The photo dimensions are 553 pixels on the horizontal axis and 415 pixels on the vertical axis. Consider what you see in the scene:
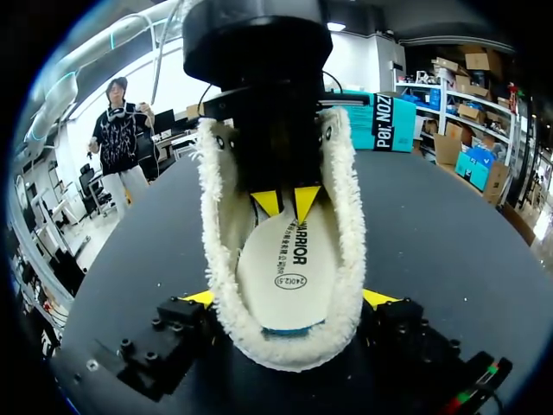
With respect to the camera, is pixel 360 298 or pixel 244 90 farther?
pixel 244 90

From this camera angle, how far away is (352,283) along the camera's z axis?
0.217ft

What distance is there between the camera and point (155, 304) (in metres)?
0.10

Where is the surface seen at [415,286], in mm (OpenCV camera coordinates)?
(94, 49, 104)

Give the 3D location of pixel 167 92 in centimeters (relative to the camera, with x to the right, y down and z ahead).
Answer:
(-203.5, -215.8, 195.3)

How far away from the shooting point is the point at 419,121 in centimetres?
138.1

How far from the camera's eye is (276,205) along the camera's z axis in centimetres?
14.3

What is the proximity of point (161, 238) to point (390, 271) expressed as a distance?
0.23 metres

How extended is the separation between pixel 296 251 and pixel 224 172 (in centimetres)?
6.6

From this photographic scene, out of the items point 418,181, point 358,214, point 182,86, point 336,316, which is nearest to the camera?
point 336,316

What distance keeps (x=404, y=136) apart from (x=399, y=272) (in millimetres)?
427

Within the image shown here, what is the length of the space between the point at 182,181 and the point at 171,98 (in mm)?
3147

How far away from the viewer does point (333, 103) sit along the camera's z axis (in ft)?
0.34

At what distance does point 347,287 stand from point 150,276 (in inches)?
6.48

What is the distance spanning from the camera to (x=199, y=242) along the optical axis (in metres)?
0.16

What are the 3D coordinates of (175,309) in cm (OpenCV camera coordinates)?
(-5.0, 4.0, 6.2)

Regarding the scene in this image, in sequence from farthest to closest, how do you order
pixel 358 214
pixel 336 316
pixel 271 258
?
pixel 271 258 → pixel 358 214 → pixel 336 316

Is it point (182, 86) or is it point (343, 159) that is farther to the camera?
point (182, 86)

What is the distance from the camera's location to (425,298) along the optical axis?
9.4 cm

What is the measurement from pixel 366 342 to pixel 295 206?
111 mm

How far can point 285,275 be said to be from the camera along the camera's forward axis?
0.301ft

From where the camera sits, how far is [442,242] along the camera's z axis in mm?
133

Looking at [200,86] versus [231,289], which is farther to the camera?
[200,86]
